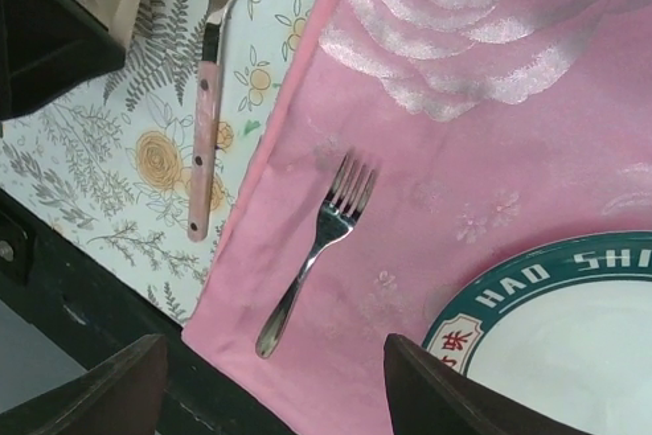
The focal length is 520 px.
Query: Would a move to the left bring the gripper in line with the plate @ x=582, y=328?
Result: Nope.
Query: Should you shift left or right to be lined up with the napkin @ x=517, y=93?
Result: Should be right.
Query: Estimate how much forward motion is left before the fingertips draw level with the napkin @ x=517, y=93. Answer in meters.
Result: 0.125 m forward.
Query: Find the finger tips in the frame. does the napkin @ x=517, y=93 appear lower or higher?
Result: In the frame, the napkin @ x=517, y=93 appears higher than the finger tips.
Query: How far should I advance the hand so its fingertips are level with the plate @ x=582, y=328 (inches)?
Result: Still 2.3 in.
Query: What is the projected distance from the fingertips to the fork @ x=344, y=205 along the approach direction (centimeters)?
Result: Around 13.5 cm forward.
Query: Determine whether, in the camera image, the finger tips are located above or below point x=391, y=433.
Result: The finger tips appear above point x=391, y=433 in the camera image.
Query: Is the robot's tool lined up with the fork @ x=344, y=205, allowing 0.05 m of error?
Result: Nope.
